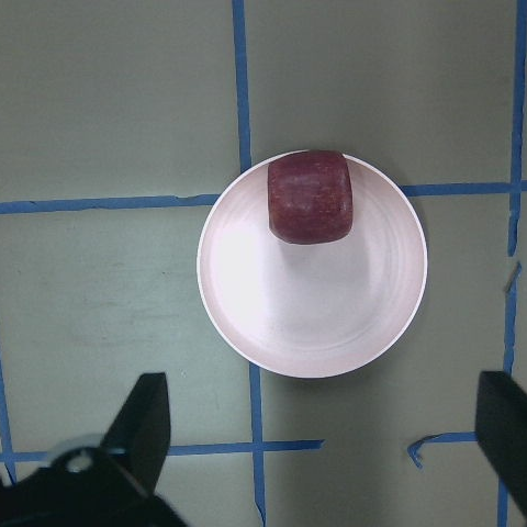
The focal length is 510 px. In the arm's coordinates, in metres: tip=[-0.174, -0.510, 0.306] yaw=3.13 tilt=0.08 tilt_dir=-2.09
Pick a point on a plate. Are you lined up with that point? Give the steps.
Plate: at (305, 310)
Going straight down, the gripper lands at: (291, 259)
Error right in the image ~ 0.012 m
Error up in the image ~ -0.047 m
Image right, in the arm's axes = (cos(yaw), sin(yaw)) = (cos(3.13), sin(3.13)) = (-1.000, 0.012)
Image up, in the arm's axes = (-sin(yaw), cos(yaw)) = (-0.012, -1.000)
Move = error right * image right + error up * image up = 0.012 * (-1.000, 0.012) + (-0.047) * (-0.012, -1.000) = (-0.011, 0.047) m
New position = tip + move = (-0.174, -0.510) + (-0.011, 0.047) = (-0.185, -0.463) m
Length of the move = sqrt((-0.011)**2 + 0.047**2) = 0.048 m
Lined up (within 0.02 m)? 0.048 >= 0.02, so no
